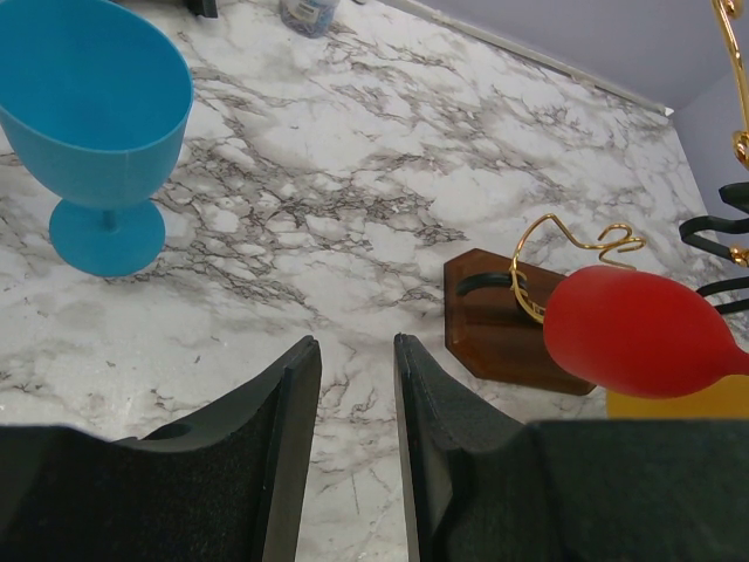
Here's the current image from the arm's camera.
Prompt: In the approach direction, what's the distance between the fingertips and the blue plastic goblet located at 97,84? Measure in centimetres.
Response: 16.1 centimetres

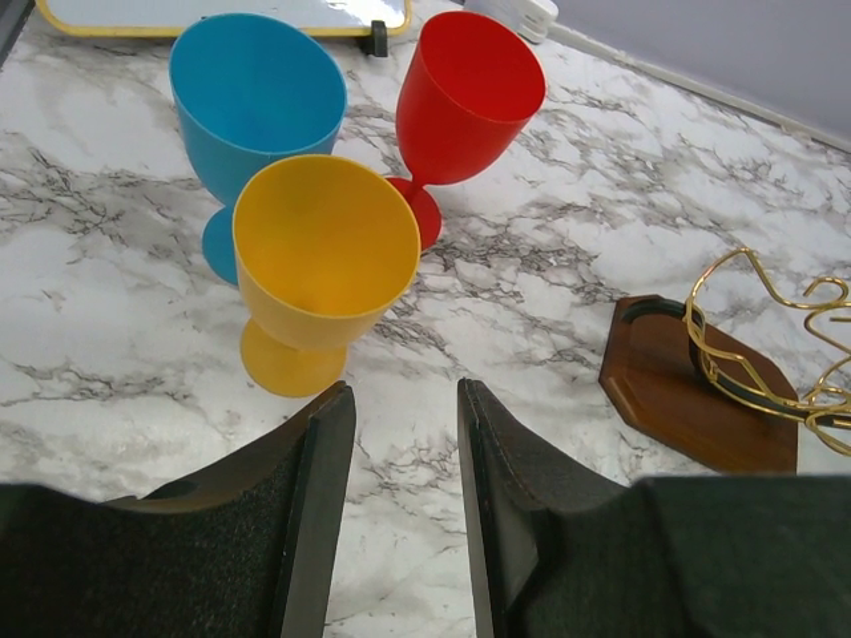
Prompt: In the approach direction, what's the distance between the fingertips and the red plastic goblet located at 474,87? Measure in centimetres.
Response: 26.2 centimetres

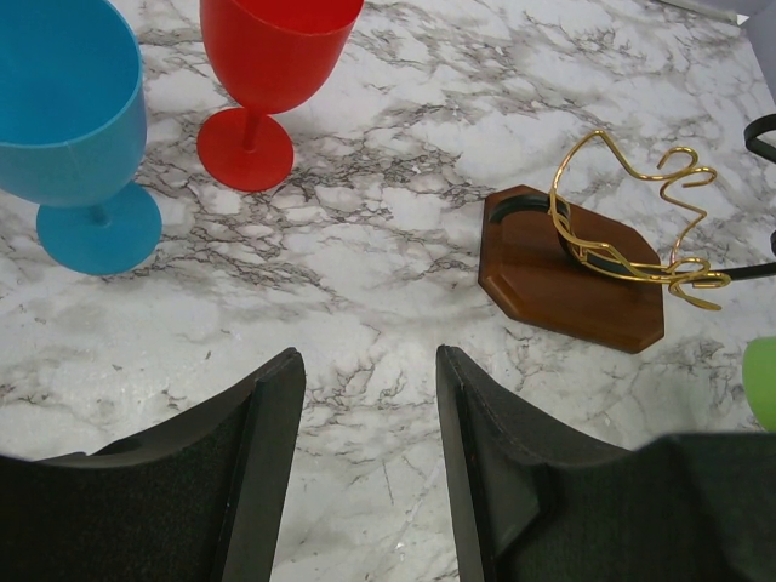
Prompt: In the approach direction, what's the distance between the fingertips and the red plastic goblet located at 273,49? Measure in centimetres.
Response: 16.2 centimetres

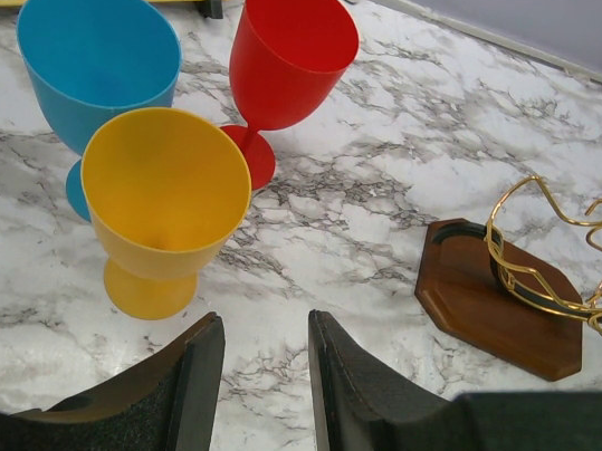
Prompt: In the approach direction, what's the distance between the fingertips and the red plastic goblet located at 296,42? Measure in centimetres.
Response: 26.2 centimetres

